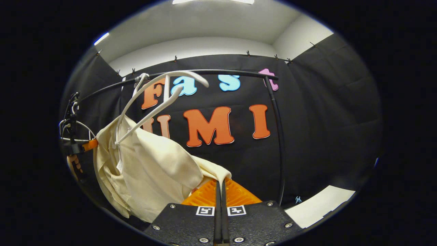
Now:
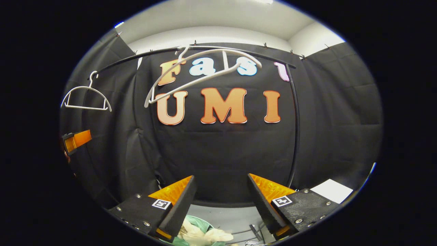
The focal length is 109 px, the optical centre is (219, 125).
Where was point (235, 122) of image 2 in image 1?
[222, 143]
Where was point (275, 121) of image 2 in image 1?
[264, 136]
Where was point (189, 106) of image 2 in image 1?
[174, 130]
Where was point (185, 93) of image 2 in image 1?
[168, 116]
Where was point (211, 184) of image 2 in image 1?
hidden
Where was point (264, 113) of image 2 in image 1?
[252, 129]
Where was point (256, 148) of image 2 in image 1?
[247, 167]
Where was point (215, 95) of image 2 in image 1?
[199, 117]
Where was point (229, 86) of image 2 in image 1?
[212, 106]
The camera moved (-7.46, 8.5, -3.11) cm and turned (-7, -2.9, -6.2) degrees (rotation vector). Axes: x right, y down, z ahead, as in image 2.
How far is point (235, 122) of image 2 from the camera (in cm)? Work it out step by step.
Match in image 1: (222, 143)
Lens distortion: small
With the camera's turn undone = (222, 143) rotated by (7, 2.9, 6.2) degrees = (226, 130)
Parallax in x = 226 − 235 = -9 px, too small to triangulate
Estimated depth ≈ 85.9 cm
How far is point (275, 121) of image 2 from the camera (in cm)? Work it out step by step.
Match in image 1: (264, 136)
Lens distortion: too large to triangulate
Estimated depth ≈ 83.5 cm
